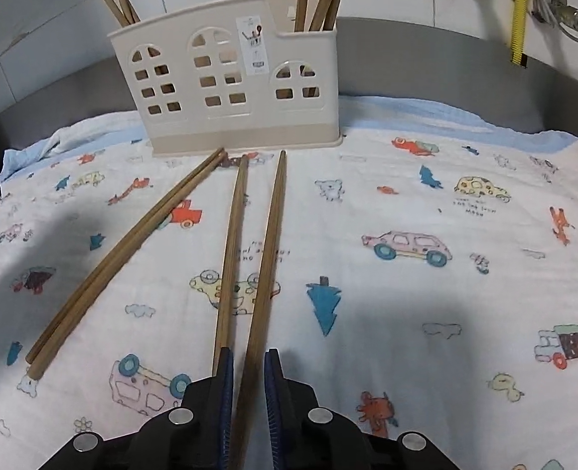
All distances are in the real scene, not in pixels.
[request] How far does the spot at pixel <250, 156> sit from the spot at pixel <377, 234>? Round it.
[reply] Approximately 14 cm.
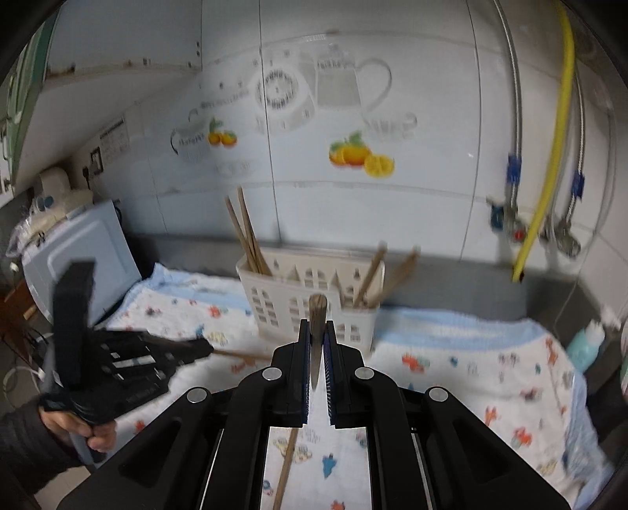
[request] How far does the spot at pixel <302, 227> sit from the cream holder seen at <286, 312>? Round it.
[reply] Approximately 17 cm.
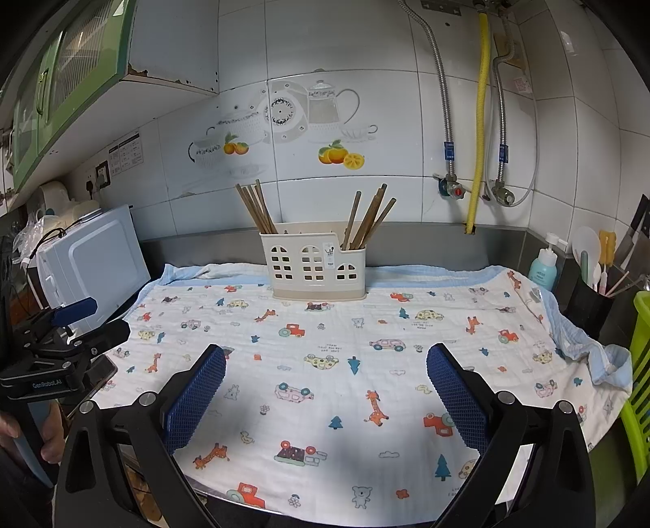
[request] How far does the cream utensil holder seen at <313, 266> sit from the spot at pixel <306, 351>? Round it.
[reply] Approximately 16 cm.
